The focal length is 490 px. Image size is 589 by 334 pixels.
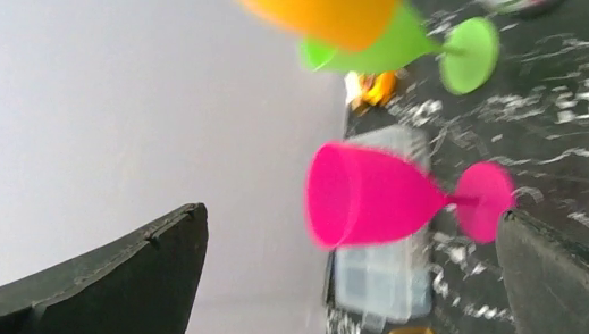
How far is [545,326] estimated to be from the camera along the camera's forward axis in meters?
0.106

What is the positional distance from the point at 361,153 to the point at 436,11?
25.5 centimetres

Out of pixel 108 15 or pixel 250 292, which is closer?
pixel 108 15

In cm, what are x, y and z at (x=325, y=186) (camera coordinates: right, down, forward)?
(2.7, 1.7, 41.3)

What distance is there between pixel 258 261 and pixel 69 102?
0.978 ft

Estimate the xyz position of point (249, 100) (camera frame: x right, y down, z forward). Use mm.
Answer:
(-57, -87, 651)

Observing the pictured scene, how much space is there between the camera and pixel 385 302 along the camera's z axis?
0.519 meters

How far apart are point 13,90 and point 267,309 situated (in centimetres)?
40.0

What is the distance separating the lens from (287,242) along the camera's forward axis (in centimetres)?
68.8

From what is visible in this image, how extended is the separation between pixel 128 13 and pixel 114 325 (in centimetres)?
55.4

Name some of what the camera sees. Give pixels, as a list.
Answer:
- pink glass (373, 198)

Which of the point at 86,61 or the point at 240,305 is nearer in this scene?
the point at 86,61

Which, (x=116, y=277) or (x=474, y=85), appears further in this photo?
(x=474, y=85)

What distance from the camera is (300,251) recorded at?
0.696m

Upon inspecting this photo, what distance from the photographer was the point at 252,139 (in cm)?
65.7

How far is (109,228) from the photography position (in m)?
0.602

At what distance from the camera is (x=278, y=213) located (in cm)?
67.9

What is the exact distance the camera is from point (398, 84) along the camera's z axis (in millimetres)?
582
